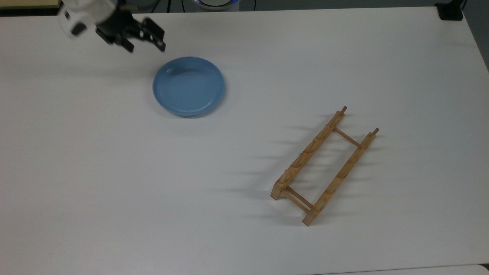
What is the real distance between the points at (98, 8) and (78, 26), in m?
0.056
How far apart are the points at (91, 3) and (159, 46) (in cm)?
19.4
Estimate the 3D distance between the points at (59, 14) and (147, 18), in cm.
16.8
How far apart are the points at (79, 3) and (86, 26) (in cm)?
5.4
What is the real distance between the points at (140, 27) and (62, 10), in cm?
15.0
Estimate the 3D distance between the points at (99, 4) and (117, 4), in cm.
5.4
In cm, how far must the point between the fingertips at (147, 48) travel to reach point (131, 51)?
4.4
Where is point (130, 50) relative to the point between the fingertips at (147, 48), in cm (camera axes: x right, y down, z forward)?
-4.4, 0.2, 0.7
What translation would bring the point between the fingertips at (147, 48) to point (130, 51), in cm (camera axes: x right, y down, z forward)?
-4.4, 0.5, 0.7
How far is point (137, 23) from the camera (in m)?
0.739
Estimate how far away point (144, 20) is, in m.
0.729
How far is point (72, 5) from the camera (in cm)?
62.7
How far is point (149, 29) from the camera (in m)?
0.736
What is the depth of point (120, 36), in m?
0.762
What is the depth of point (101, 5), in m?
0.646
